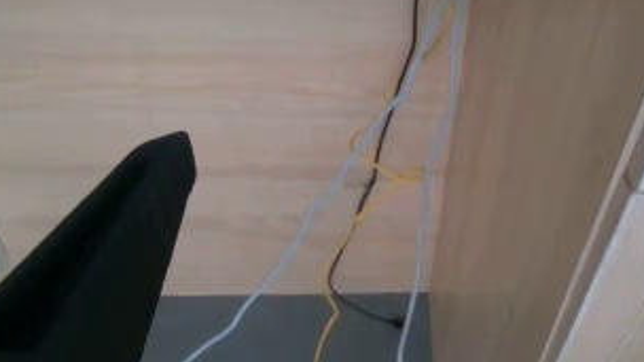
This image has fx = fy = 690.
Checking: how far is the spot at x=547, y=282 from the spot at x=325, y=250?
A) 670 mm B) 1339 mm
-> A
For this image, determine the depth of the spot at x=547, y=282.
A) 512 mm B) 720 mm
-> A
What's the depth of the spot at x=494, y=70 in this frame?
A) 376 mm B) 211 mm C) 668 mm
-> C
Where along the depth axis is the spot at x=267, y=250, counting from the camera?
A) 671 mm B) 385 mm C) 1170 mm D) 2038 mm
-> C
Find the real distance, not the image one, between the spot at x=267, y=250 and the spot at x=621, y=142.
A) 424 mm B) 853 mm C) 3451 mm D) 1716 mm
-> B
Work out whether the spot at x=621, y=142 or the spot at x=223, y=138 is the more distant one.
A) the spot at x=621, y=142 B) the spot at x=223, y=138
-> B
